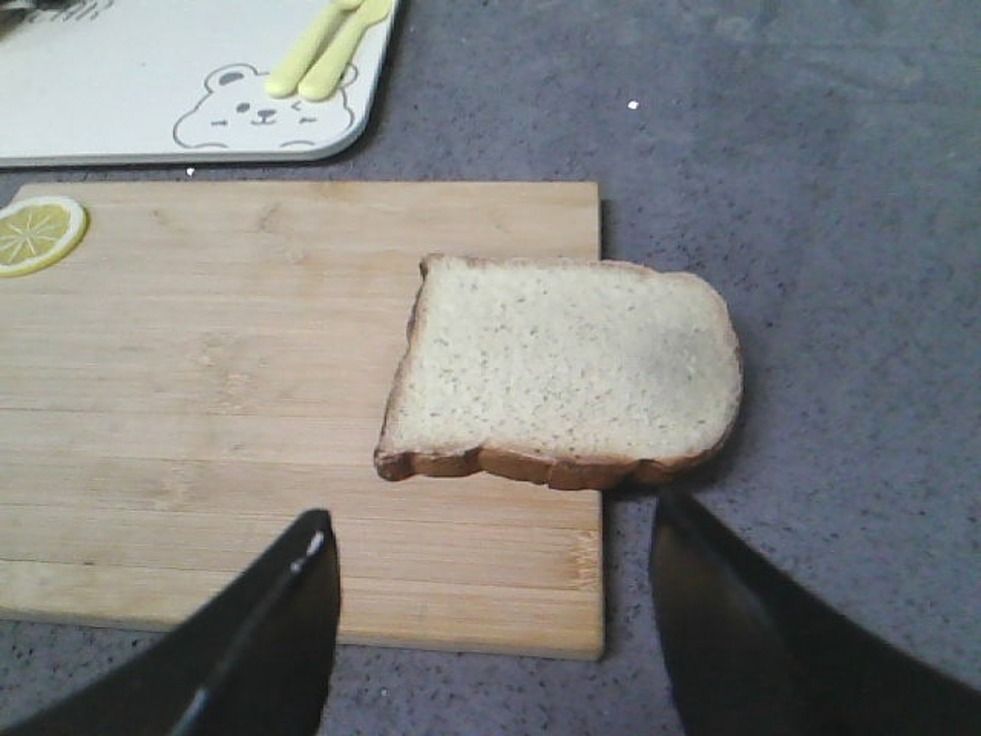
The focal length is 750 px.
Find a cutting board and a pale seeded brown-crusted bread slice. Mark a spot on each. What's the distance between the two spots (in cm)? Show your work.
Cutting board: at (200, 364), depth ≈ 34.6 cm
Pale seeded brown-crusted bread slice: at (570, 374), depth ≈ 30.6 cm
Offset across the image ≈ 16.5 cm
Depth offset = 34.6 - 30.6 = 4.0 cm
Straight-line distance = √(offset across the image² + depth offset²) = √(16.5² + 4.0²) = 17.0 cm
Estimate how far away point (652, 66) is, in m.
0.488
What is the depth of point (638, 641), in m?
0.271
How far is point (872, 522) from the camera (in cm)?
29.0
